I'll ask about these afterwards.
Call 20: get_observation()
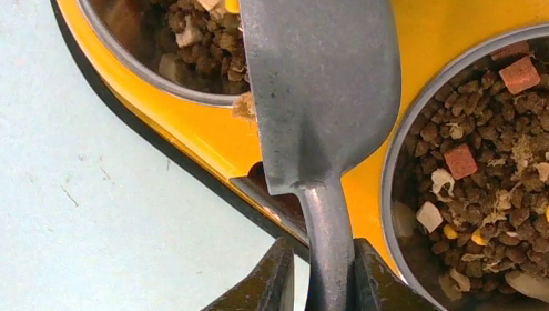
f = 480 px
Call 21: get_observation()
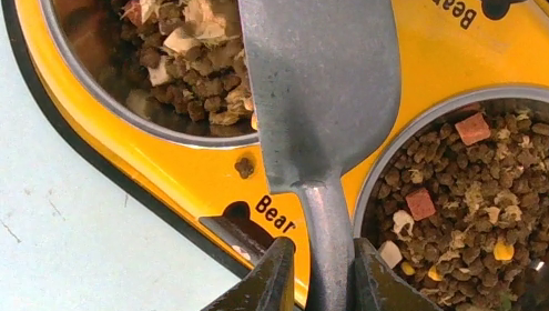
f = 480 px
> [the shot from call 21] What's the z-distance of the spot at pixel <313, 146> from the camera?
11.9 centimeters.
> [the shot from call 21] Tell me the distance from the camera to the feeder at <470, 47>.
19.7 centimeters.
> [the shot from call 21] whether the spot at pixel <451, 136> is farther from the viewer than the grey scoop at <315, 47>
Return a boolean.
True
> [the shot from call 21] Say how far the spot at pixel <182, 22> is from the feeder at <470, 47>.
12.2 centimeters.
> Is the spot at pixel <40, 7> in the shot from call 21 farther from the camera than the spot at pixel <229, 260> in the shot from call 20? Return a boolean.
False
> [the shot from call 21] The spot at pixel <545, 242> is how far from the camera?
23.3 centimeters.
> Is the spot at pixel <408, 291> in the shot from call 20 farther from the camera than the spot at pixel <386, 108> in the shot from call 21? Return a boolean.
False
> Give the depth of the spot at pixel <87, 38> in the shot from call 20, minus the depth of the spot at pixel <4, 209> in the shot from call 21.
-5.1 centimeters.
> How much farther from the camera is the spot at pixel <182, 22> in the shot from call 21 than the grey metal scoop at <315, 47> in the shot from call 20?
9.4 centimeters.
